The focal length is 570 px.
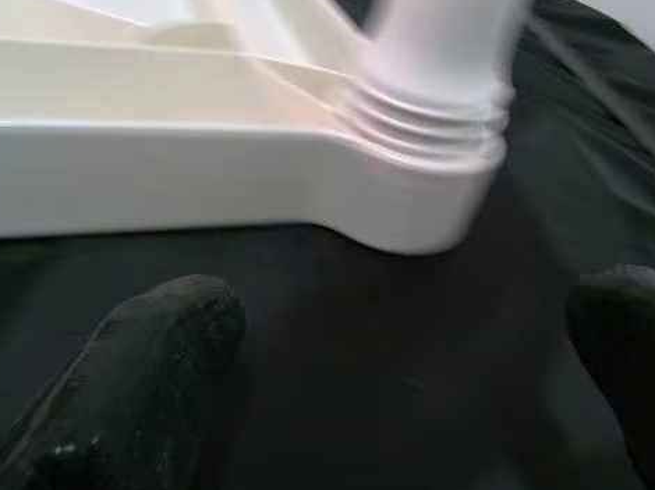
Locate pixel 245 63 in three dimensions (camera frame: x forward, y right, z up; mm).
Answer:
(143, -20, 46)

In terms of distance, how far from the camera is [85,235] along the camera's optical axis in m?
0.14

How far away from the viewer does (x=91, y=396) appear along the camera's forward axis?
0.208ft

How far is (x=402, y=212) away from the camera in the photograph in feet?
0.49

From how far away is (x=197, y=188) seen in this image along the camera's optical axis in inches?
5.63

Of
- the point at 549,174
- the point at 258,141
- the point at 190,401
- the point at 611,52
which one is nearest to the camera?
the point at 190,401

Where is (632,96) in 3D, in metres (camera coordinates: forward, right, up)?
(0.288, 0.161, 0.078)

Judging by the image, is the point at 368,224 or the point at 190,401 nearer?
the point at 190,401

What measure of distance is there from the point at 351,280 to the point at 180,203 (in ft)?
0.16

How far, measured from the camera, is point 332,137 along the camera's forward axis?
0.472 ft

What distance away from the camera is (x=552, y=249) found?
0.17 meters

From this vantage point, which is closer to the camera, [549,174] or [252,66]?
[252,66]

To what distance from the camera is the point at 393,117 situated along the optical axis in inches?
5.56

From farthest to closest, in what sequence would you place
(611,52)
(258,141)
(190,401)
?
(611,52)
(258,141)
(190,401)

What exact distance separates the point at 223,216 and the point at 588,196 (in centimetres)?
13.2

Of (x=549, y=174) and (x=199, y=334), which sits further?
(x=549, y=174)

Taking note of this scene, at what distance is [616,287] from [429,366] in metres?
0.05

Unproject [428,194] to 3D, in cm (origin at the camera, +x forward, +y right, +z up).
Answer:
(14.7, 2.7, 1.3)

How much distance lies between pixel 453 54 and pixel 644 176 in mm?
128

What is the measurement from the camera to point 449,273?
15.4cm

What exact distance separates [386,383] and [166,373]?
60 millimetres

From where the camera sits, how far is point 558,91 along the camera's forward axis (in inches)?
10.81

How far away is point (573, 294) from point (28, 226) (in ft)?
0.40
